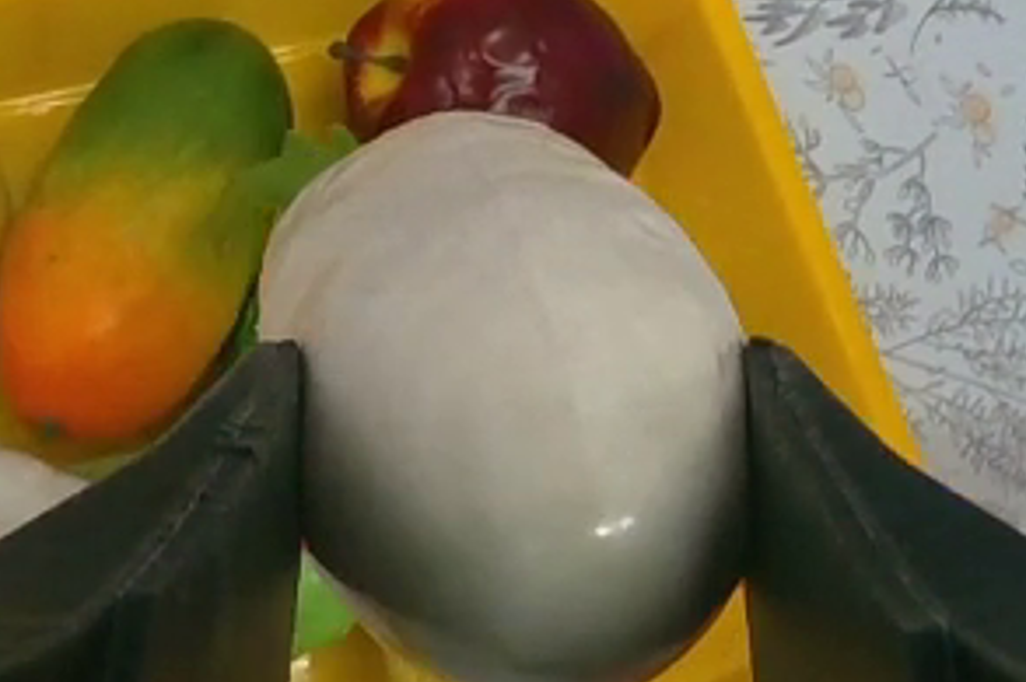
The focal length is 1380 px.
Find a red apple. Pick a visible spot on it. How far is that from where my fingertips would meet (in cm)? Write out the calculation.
Where the fingertips would meet: at (531, 378), depth ≈ 14.9 cm
Red apple: at (477, 29), depth ≈ 35.8 cm
Ahead = object depth - fingertip depth = 35.8 - 14.9 = 20.9 cm
Right of the fingertips ≈ -1.6 cm
Down from the fingertips ≈ -6.4 cm
Total distance = √(ahead² + right² + down²) = √(20.9² + (-1.6)² + (-6.4)²) = 21.9 cm
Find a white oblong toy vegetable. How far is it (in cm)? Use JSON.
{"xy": [523, 410], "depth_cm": 12.3}
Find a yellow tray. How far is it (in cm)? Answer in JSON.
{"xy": [1, 36], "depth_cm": 33.7}
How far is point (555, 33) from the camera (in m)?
0.362
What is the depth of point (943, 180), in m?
0.495
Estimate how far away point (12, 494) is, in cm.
27.9
